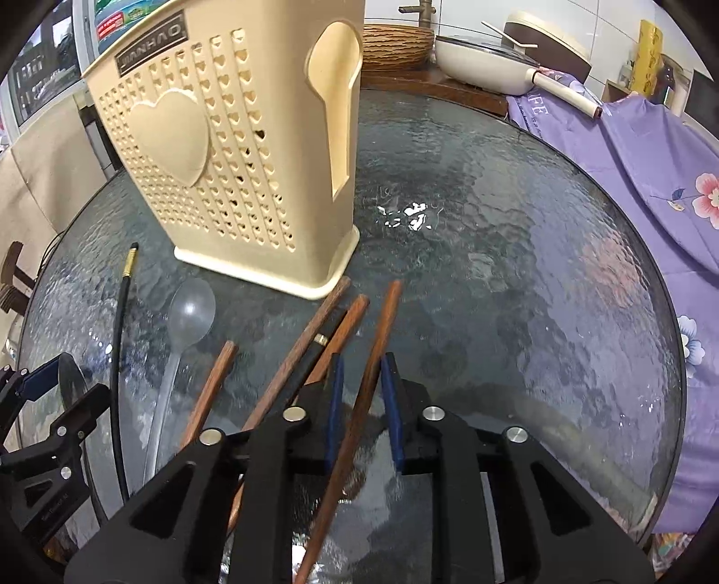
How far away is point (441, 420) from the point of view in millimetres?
72

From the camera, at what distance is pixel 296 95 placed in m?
0.07

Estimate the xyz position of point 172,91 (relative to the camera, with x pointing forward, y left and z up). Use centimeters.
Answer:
(6.3, 6.8, 7.3)

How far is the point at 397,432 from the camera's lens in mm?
71

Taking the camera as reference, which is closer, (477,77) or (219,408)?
(219,408)

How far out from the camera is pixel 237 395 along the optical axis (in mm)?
121

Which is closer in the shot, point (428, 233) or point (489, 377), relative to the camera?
point (489, 377)

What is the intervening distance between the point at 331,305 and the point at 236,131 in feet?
0.32

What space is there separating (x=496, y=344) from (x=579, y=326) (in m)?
0.07

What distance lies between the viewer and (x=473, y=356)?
13.3 cm

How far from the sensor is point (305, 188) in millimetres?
97

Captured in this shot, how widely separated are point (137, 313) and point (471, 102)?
0.71 m

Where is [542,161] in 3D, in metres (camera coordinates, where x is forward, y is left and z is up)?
(0.278, -0.242, 0.170)

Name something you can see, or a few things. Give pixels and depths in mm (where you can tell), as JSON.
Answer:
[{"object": "brown wooden chopstick", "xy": [373, 360], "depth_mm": 131}, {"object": "purple flowered cloth", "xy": [652, 171]}, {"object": "white pan", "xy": [481, 63]}]

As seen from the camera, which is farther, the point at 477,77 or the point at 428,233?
the point at 477,77

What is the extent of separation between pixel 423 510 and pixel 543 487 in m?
0.07

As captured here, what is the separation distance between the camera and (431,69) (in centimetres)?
61.0

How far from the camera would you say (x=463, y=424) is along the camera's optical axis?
0.227 ft
